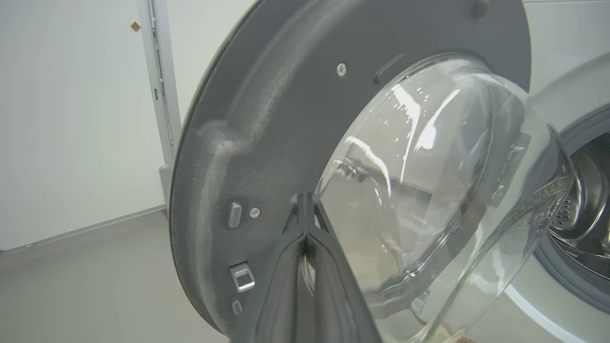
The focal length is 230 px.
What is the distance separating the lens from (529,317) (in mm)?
389

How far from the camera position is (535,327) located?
0.383 metres

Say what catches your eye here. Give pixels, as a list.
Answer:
- door (266, 118)

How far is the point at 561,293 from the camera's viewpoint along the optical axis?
1.185 ft

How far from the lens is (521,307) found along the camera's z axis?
397mm

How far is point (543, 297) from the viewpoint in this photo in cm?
37.8
